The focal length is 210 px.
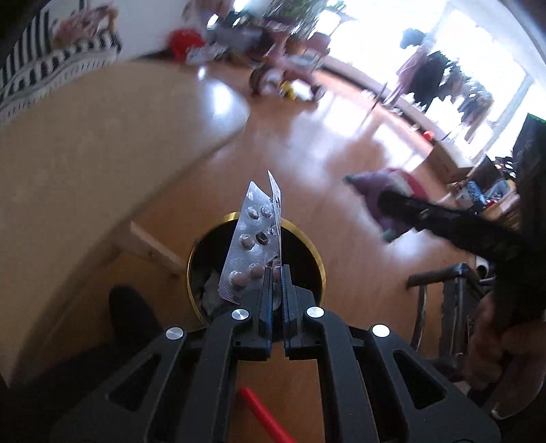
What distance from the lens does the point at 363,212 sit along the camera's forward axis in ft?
2.996

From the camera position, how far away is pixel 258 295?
0.095 m

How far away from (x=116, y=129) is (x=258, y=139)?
84.5 cm

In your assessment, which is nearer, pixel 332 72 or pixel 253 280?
pixel 253 280

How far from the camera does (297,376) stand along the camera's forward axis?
1.569 feet

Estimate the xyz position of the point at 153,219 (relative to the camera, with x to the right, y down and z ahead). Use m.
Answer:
(-0.392, -0.005, 0.603)

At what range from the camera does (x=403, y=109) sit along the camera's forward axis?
7.533ft

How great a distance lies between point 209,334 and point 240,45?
259.5 centimetres

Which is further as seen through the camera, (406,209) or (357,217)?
(357,217)

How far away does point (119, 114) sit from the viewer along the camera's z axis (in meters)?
0.204

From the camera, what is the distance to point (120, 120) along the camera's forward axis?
7.78 inches

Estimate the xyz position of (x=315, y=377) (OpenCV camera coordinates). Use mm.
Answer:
(124, 461, 486)

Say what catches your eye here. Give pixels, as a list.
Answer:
- red stick (264,417)
- dark chair (450,290)

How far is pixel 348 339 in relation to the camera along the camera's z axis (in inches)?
2.41

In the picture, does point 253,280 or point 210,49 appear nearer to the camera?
point 253,280

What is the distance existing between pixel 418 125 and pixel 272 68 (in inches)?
97.84

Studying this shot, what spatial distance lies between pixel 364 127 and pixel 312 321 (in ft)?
6.151

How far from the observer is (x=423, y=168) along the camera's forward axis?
5.232 ft
